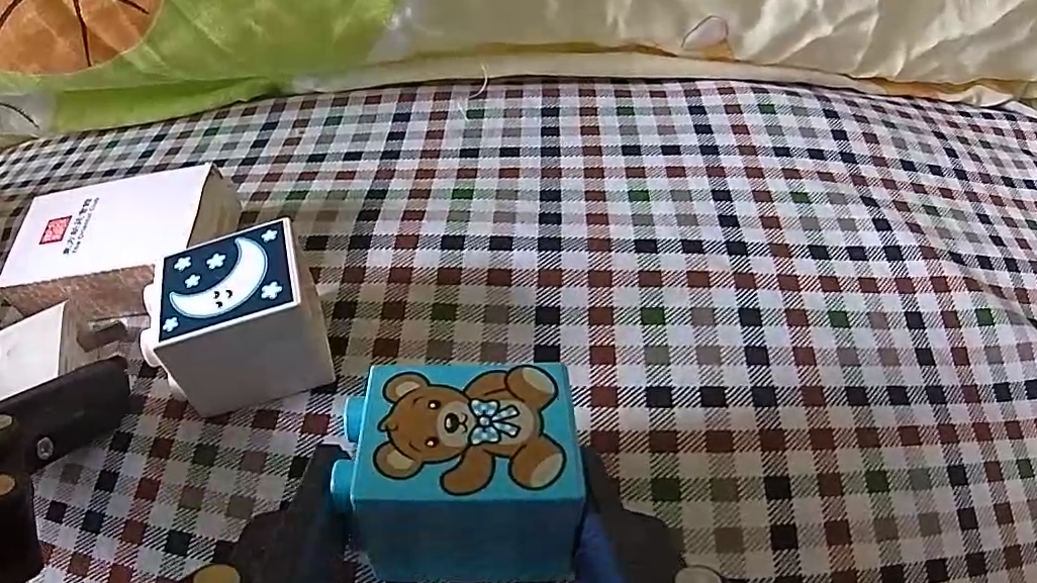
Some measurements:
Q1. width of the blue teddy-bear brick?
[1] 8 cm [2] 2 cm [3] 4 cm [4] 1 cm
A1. [3]

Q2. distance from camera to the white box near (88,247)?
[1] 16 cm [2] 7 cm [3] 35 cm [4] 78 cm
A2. [1]

